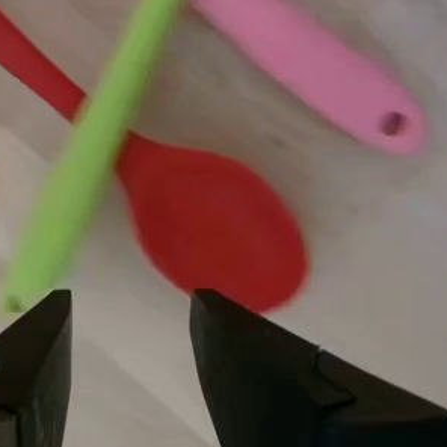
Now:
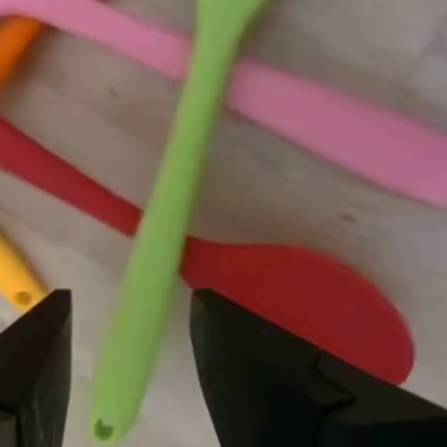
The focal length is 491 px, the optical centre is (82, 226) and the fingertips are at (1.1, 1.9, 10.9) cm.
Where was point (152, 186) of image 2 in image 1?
[101, 76]
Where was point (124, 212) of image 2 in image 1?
[70, 96]
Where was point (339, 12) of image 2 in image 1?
out of view
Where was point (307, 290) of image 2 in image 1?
[226, 198]
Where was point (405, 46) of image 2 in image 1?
out of view
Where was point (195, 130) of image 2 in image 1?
[151, 27]
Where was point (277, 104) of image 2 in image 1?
[236, 11]
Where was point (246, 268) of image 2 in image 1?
[175, 166]
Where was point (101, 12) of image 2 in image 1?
out of view
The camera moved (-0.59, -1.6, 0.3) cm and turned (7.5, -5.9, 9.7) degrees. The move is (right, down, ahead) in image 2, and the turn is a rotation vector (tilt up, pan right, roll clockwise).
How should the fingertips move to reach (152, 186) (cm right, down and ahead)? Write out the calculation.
Same point in image 1: (101, 76)
Lens distortion: small
With the camera's turn undone = (101, 76) rotated by (-7.5, 5.9, -9.7) degrees = (131, 138)
Disparity in y = 138 - 186 = -48 px
Pixels from centre = 138 - 226 = -88 px
Depth = (focal length * move down - pixels from centre * move ahead) / disparity = (491 * (-1.6) - (-88) * 0.3) / (-48) = (-785.6 - (-26.4)) / (-48) = -759.2 / (-48) = 15.8 cm
Right of the camera = (x - centre x) * depth / focal length = (152 - 82) * 15.8 / 491 = 2.3 cm
Down from the camera = (y - centre y) * depth / focal length = (186 - 226) * 15.8 / 491 = -1.3 cm
From the fingertips = (right, down, depth) - fingertips = (2.3, -1.3, 15.8) - (1.1, 1.9, 10.9) = (1.2, -3.2, 4.9) cm
Would closing now pinch that exact spot? no
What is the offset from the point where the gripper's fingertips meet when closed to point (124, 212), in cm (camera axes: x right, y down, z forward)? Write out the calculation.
Same point in image 1: (70, 96)
Lens distortion: small
With the camera's turn undone = (70, 96) rotated by (-7.5, 5.9, -9.7) degrees = (104, 162)
Disparity in y = 162 - 212 = -50 px
Pixels from centre = 162 - 226 = -64 px
Depth = (focal length * move down - pixels from centre * move ahead) / disparity = (491 * (-1.6) - (-64) * 0.3) / (-50) = (-785.6 - (-19.2)) / (-50) = -766.4 / (-50) = 15.3 cm
Right of the camera = (x - centre x) * depth / focal length = (124 - 82) * 15.3 / 491 = 1.3 cm
Down from the camera = (y - centre y) * depth / focal length = (212 - 226) * 15.3 / 491 = -0.4 cm
From the fingertips = (right, down, depth) - fingertips = (1.3, -0.4, 15.3) - (1.1, 1.9, 10.9) = (0.2, -2.3, 4.4) cm
Would closing now pinch that exact spot? no
